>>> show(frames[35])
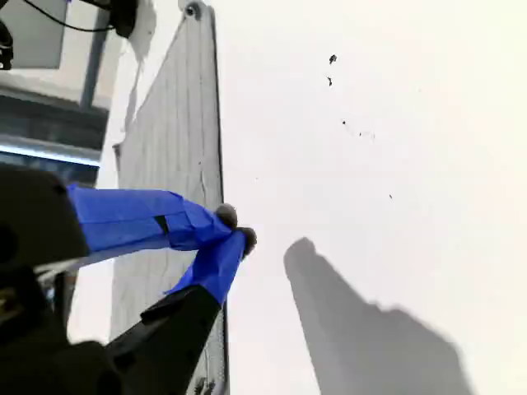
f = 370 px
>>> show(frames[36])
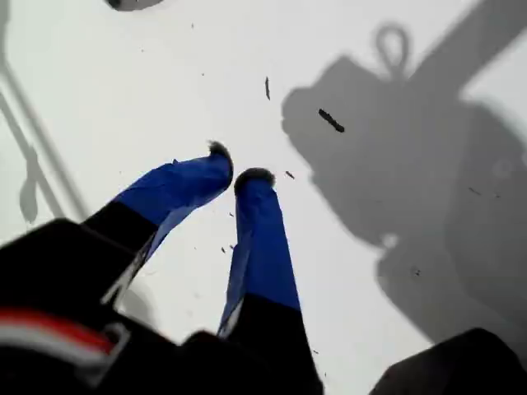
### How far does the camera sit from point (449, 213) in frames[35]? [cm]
10.3 centimeters

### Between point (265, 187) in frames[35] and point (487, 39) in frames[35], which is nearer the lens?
Point (487, 39) in frames[35]

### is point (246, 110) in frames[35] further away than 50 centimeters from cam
No

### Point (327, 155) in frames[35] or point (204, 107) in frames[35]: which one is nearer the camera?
Point (327, 155) in frames[35]

